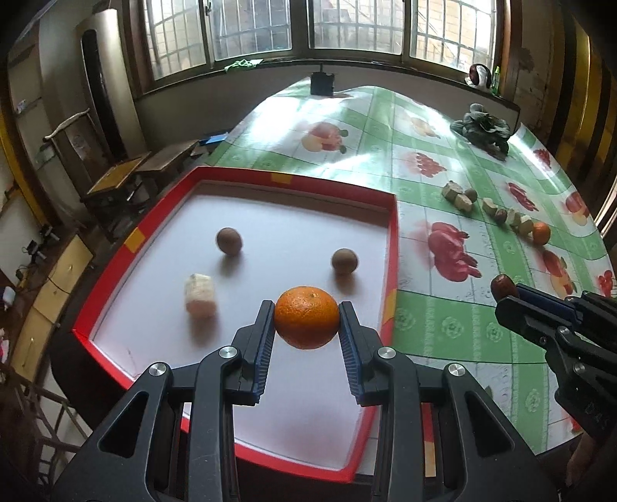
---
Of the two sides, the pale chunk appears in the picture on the left.
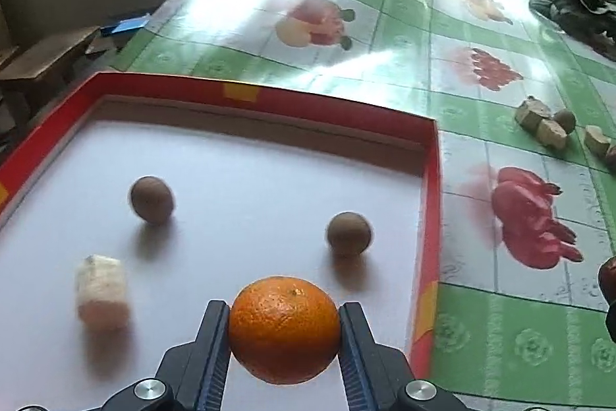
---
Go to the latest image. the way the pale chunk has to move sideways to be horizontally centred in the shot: right.
